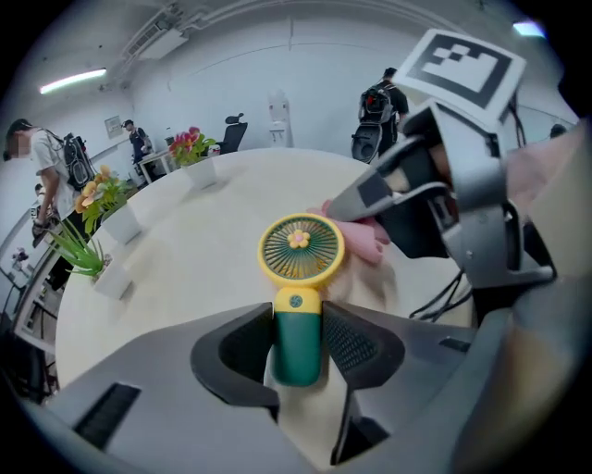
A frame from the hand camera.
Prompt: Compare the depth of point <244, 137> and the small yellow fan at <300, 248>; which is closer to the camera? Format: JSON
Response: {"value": "small yellow fan at <300, 248>"}

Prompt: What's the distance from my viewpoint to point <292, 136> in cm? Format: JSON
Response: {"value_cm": 221.6}

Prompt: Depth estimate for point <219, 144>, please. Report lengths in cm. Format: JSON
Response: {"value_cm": 161.5}

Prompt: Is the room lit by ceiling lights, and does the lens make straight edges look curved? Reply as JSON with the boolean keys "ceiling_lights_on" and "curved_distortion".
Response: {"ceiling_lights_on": true, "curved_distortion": true}

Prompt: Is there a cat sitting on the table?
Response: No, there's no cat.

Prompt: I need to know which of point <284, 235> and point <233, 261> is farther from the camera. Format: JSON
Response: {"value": "point <233, 261>"}

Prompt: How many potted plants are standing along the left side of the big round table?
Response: Three potted plants

